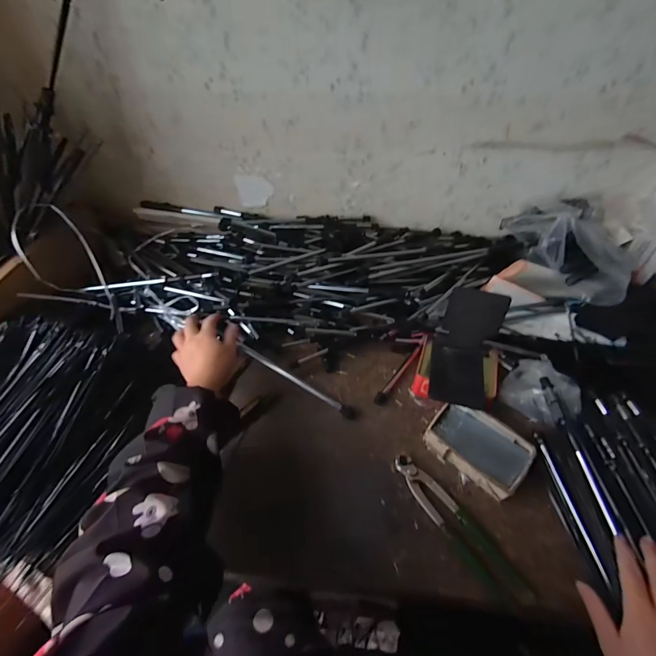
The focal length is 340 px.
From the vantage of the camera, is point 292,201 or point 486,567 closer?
point 486,567

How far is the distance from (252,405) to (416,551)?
11.90 inches

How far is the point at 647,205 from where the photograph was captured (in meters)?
0.66

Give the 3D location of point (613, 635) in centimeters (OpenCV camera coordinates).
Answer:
(26.9, 29.0, 31.7)

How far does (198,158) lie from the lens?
0.71m

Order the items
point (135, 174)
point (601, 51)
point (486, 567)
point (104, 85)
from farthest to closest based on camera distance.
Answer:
point (135, 174)
point (104, 85)
point (601, 51)
point (486, 567)

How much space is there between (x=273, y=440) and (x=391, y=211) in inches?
20.84

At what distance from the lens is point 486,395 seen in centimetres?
50.0

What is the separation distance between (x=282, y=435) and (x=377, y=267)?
0.35m

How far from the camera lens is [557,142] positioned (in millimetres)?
611

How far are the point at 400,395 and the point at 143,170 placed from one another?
2.350 ft

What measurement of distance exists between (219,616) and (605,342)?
707mm

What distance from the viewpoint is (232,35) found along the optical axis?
54.6 cm

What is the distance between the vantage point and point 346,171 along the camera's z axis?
68.7 cm

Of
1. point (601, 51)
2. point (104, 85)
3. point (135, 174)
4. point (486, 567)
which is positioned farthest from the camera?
point (135, 174)

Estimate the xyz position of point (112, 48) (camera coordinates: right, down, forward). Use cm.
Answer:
(-36.8, -47.7, 57.3)

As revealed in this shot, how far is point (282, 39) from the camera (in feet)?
1.77

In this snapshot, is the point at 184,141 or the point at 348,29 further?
the point at 184,141

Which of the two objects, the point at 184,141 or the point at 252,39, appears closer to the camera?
the point at 252,39

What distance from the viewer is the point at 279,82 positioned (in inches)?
22.98

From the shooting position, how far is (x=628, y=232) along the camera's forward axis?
0.65 m

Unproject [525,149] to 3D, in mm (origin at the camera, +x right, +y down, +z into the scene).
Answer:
(370, -335, 629)

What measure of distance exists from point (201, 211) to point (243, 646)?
0.80 metres
